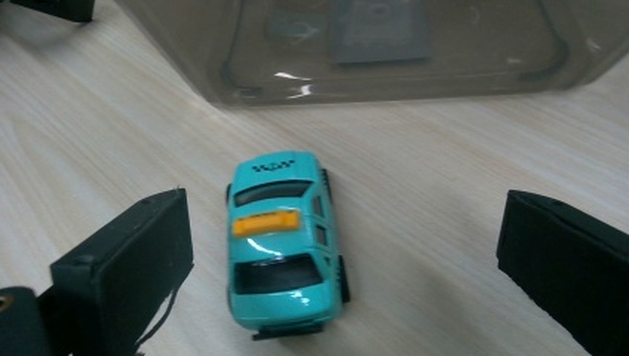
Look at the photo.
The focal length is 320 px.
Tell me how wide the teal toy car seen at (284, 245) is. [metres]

0.036

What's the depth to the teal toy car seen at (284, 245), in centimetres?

9.9

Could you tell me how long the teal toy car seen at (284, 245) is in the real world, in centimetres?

6.4

